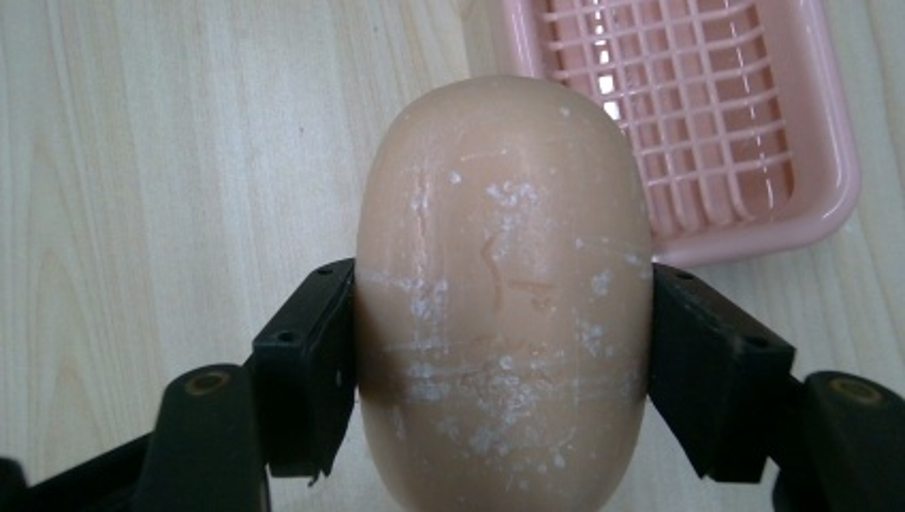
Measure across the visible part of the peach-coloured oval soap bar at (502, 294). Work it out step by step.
Physical size ~ 5.1 cm
Endpoints: (357, 294), (649, 294)
Size in pixels = 649 - 357 = 292 px
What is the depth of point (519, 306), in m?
0.071
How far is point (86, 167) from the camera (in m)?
0.174
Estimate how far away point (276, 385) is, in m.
0.066
